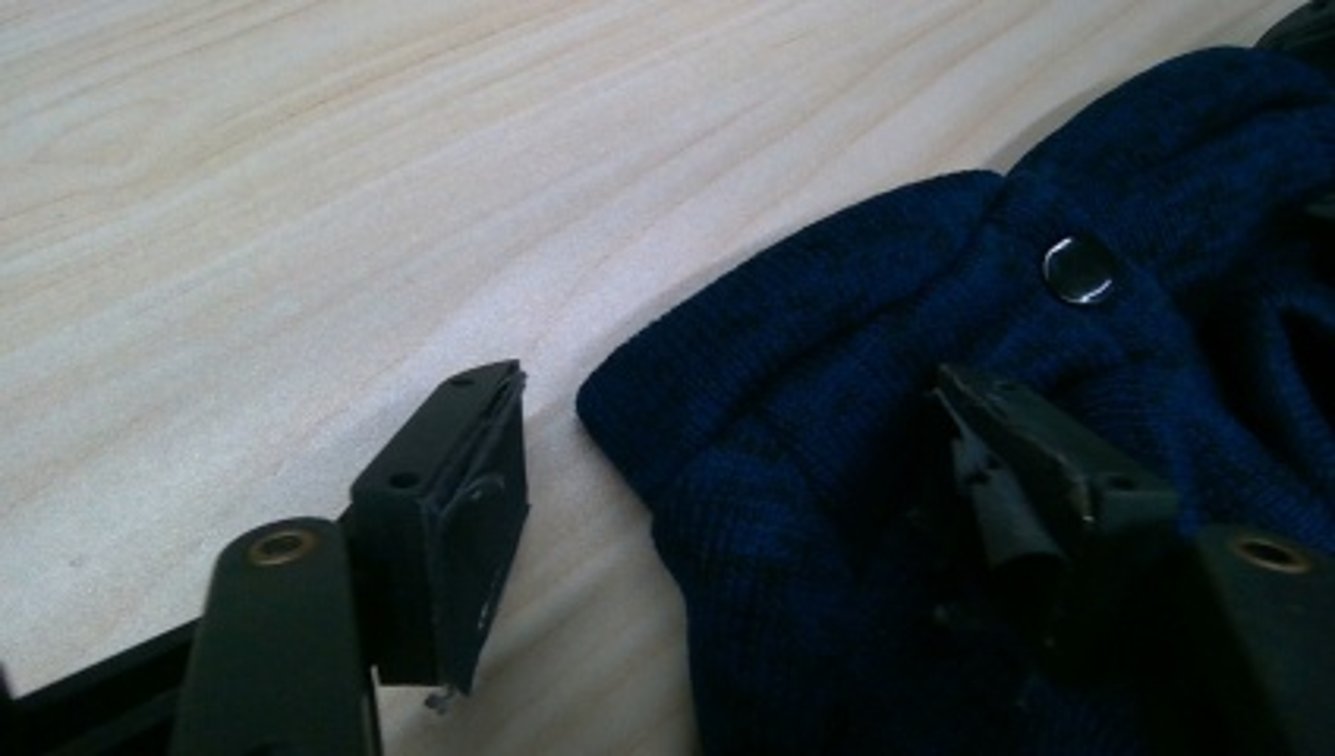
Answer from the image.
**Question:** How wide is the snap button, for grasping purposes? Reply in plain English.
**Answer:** For the snap button, the width is 11 mm.

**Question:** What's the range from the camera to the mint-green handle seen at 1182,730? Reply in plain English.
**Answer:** I don't see a mint-green handle.

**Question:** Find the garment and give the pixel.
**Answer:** 820,316

